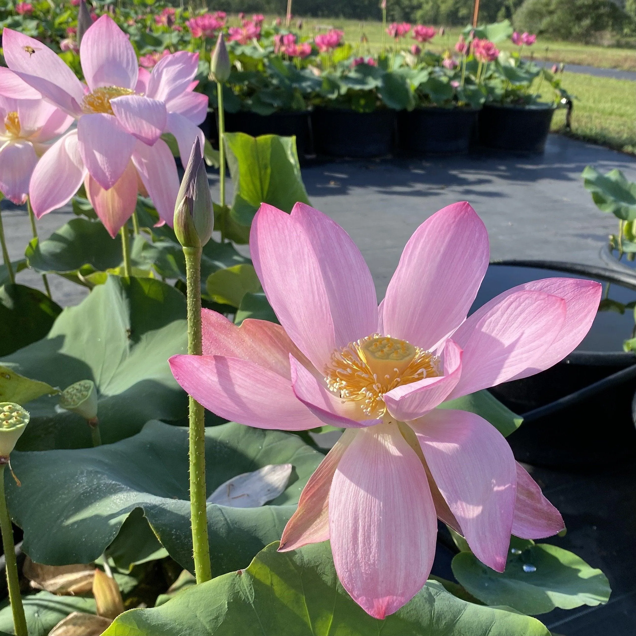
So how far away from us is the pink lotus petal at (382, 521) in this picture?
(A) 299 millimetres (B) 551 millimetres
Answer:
B
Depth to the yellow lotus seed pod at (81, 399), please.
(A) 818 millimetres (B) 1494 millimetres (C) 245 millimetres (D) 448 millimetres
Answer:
A
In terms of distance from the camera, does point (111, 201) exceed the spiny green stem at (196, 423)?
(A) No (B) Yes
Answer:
B
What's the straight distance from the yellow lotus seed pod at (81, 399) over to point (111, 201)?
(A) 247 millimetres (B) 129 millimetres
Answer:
A
